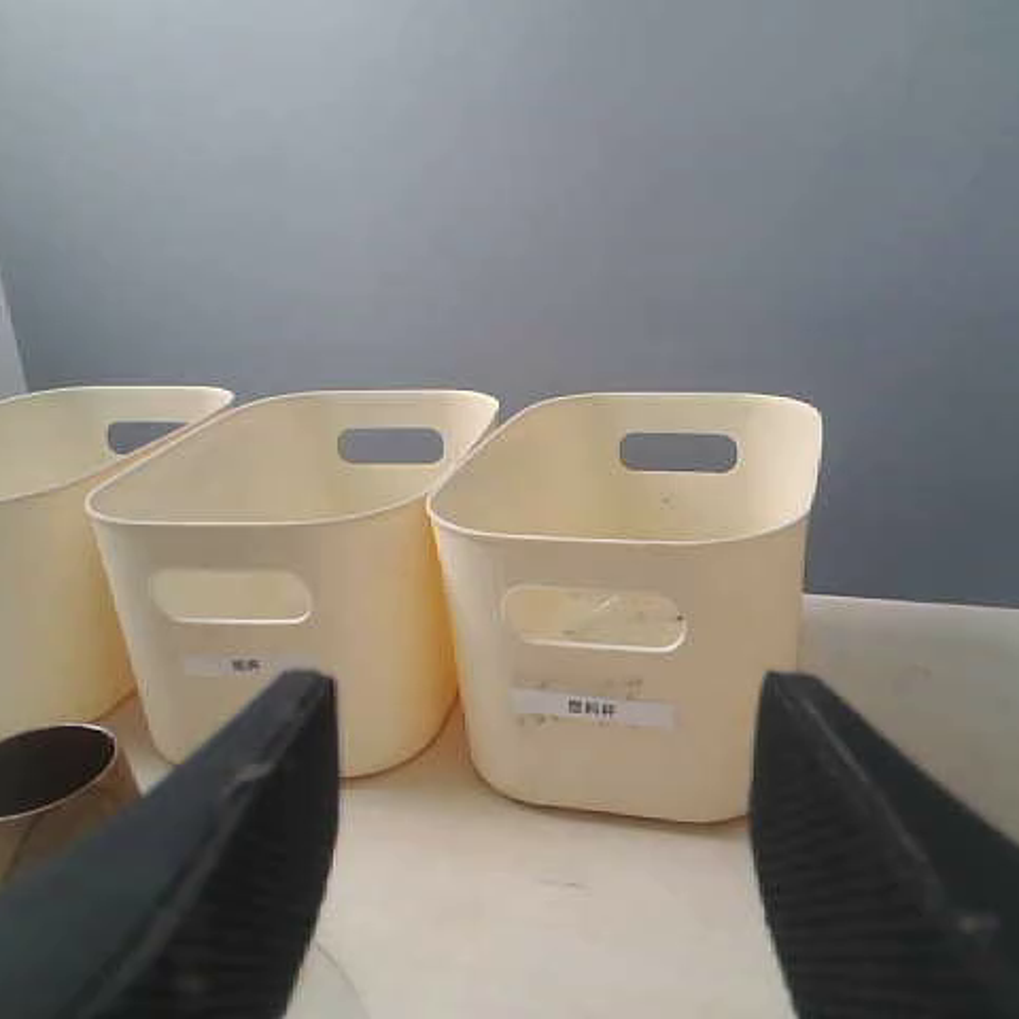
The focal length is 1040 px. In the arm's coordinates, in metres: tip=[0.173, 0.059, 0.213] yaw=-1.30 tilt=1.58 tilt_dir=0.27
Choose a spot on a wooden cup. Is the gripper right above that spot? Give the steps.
Wooden cup: at (28, 816)
Going straight down, the gripper lands: below the image
Error right in the image ~ -0.203 m
Error up in the image ~ 0.218 m
Image right, in the arm's axes = (cos(yaw), sin(yaw)) = (cos(-1.30), sin(-1.30)) = (0.267, -0.964)
Image up, in the arm's axes = (-sin(yaw), cos(yaw)) = (0.964, 0.267)
Move = error right * image right + error up * image up = -0.203 * (0.267, -0.964) + 0.218 * (0.964, 0.267) = (0.156, 0.254) m
New position = tip + move = (0.173, 0.059) + (0.156, 0.254) = (0.329, 0.313) m
Length of the move = sqrt(0.156**2 + 0.254**2) = 0.298 m
Lined up (within 0.02 m)? 0.298 >= 0.02, so no
